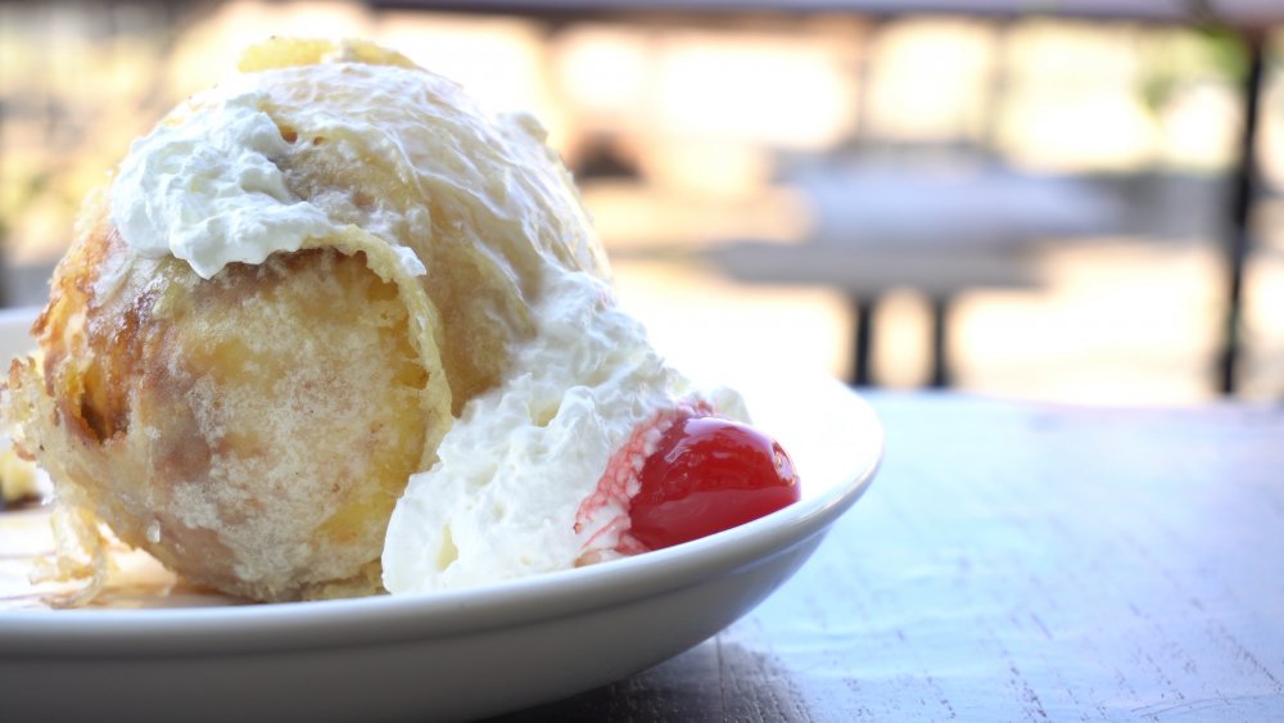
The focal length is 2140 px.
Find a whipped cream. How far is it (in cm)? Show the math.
Position in the image: (537, 450)
Edge pixels: (416, 591), (640, 324)
Size in pixels = sqrt((640 - 416)^2 + (591 - 324)^2) = 349 px
Actual size ≈ 4.7 cm
Depth = focal length * actual size / size in pixels = 2140 * 4.7 / 349 = 28.8 cm
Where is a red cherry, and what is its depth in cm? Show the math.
Position in the image: (709, 482)
Edge pixels: (629, 511), (787, 455)
Size in pixels = sqrt((787 - 629)^2 + (511 - 455)^2) = 168 px
Actual size ≈ 2.3 cm
Depth = focal length * actual size / size in pixels = 2140 * 2.3 / 168 = 29.3 cm
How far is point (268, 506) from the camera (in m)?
0.29
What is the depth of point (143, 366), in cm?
29.4
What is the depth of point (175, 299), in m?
0.29
